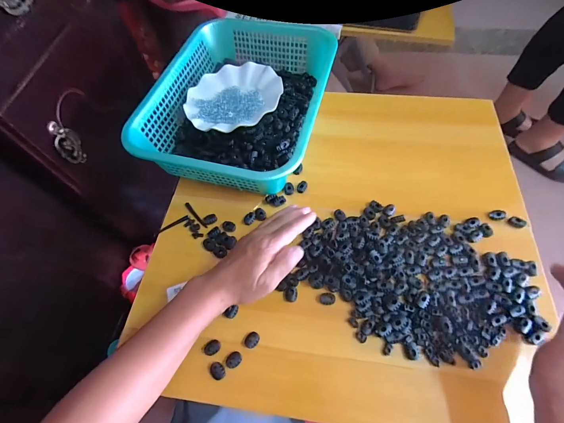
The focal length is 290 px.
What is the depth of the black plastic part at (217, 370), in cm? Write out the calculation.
Edge pixels: (217, 361), (217, 380)
Real size ≈ 2.5 cm
Size in pixels = 380 - 361 = 19 px
Depth = focal length · real size / size in pixels = 290 · 2.5 / 19 = 38.2 cm
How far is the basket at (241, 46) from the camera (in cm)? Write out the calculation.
Edge pixels: (251, 20), (202, 181)
Real size ≈ 32.6 cm
Size in pixels = √((251 - 202)² + (181 - 20)²) = 168 px
Depth = focal length · real size / size in pixels = 290 · 32.6 / 168 = 56.3 cm
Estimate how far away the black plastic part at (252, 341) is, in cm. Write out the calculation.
Edge pixels: (251, 331), (251, 348)
Real size ≈ 2.3 cm
Size in pixels = 348 - 331 = 17 px
Depth = focal length · real size / size in pixels = 290 · 2.3 / 17 = 39.2 cm
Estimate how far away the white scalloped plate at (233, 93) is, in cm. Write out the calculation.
Edge pixels: (183, 111), (283, 83)
Real size ≈ 19.8 cm
Size in pixels = √((283 - 183)² + (111 - 83)²) = 104 px
Depth = focal length · real size / size in pixels = 290 · 19.8 / 104 = 55.2 cm
